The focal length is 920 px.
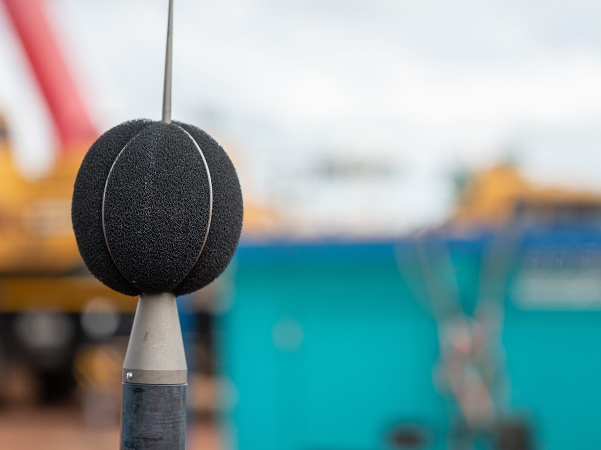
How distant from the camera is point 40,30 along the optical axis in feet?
34.3

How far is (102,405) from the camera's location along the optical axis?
9643 millimetres

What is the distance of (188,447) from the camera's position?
19.5 feet

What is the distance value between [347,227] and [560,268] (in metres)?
4.50

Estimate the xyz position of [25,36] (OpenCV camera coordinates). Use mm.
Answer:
(-3113, -2136, 10452)

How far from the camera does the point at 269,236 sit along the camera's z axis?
4213 millimetres

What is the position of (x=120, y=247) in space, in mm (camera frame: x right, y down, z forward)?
(-304, 37, 1570)

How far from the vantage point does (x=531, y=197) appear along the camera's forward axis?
9.47 metres

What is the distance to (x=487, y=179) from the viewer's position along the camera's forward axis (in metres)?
9.71

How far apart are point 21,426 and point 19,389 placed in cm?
298

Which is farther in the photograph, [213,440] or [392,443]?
[213,440]

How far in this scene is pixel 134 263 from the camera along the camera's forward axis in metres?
1.57

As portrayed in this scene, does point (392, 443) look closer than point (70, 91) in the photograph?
Yes

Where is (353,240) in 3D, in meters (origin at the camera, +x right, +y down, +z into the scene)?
(0.23, 0.07, 3.99)

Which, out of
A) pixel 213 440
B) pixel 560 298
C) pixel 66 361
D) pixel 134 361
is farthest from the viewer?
pixel 66 361

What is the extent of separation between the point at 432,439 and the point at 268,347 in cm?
84

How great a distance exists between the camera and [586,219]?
9.04 meters

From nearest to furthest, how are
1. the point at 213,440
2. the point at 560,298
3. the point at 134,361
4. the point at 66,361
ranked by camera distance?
the point at 134,361 → the point at 560,298 → the point at 213,440 → the point at 66,361

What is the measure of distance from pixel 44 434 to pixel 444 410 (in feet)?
20.5

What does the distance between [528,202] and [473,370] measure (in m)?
6.03

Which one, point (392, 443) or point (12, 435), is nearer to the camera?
point (392, 443)

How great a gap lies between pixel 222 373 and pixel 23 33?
708 centimetres

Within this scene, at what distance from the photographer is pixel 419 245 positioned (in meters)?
3.89
